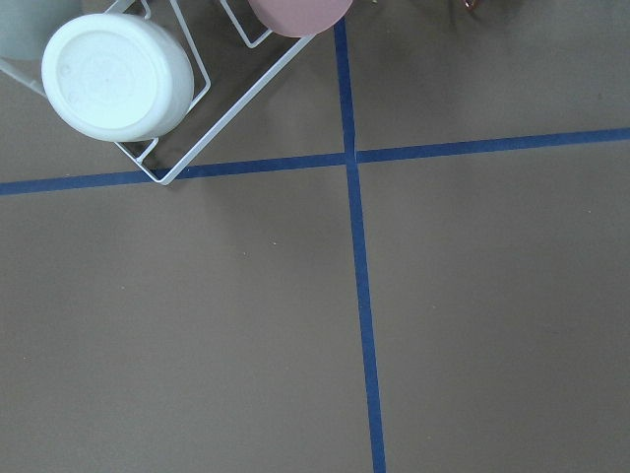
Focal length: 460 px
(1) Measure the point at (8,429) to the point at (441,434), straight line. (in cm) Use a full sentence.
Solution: Measured in 3D, the distance from the point at (8,429) to the point at (441,434) is 34.8 cm.
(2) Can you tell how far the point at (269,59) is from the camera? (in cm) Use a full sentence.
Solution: The point at (269,59) lies at roughly 36.9 cm from the camera.
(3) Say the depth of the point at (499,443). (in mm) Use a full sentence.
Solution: The camera sees the point at (499,443) at a depth of 363 mm.
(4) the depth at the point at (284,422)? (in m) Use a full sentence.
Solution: The point at (284,422) is at a depth of 0.365 m.
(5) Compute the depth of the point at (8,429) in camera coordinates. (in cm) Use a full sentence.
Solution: The camera is separated from the point at (8,429) by 36.7 cm.
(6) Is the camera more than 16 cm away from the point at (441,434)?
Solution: Yes.
